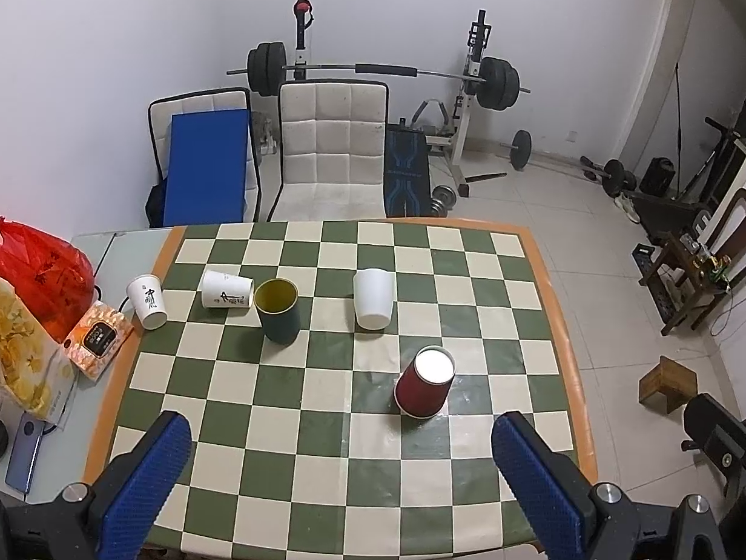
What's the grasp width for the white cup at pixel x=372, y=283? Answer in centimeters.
Approximately 6.8 centimeters.
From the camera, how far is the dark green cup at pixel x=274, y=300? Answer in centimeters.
61.0 centimeters, roughly.
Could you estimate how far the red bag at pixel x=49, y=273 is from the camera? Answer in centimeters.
Around 57.3 centimeters.
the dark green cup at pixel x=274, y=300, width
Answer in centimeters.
Something like 6.3 centimeters.
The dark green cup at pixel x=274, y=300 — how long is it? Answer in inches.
My estimate is 4.4 inches.
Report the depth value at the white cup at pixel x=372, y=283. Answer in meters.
Approximately 0.641 meters.
